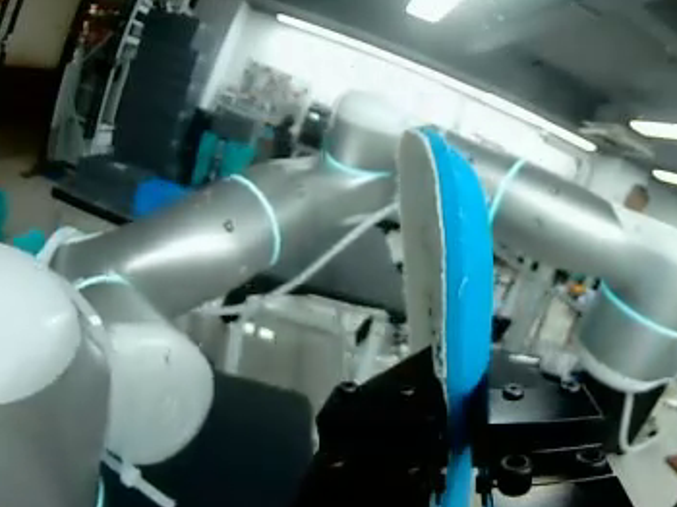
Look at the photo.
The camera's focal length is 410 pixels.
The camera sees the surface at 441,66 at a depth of 5.49 m.
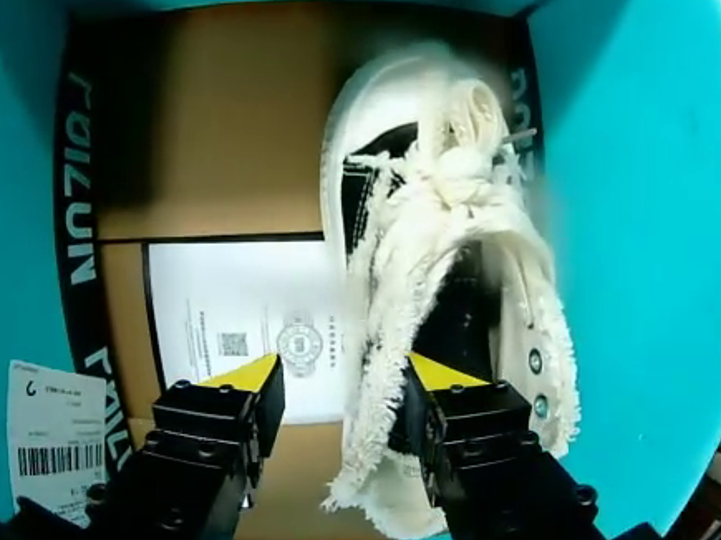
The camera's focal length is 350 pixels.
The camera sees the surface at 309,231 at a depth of 0.18 m.
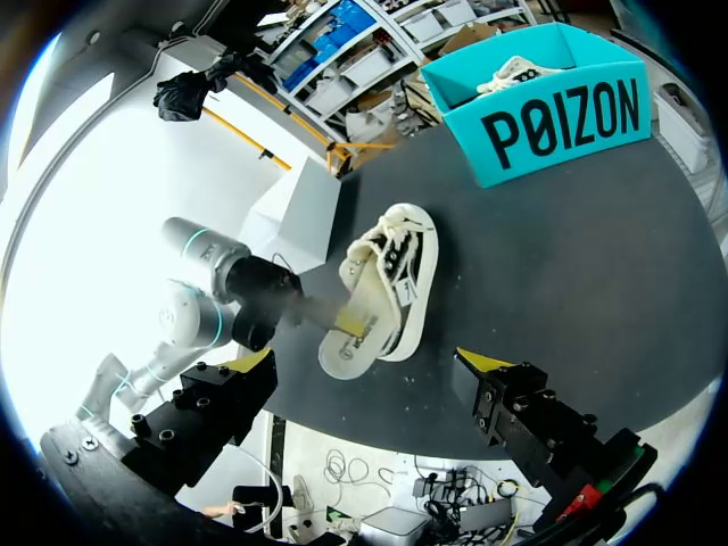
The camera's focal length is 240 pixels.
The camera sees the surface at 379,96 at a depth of 1.93 m.
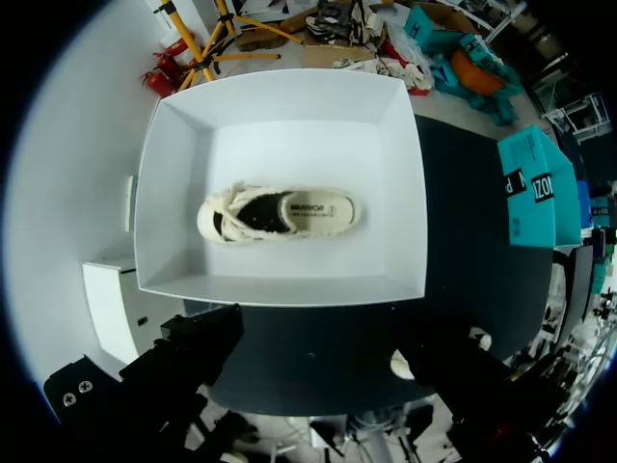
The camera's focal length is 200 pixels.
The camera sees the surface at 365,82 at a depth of 0.22 m.
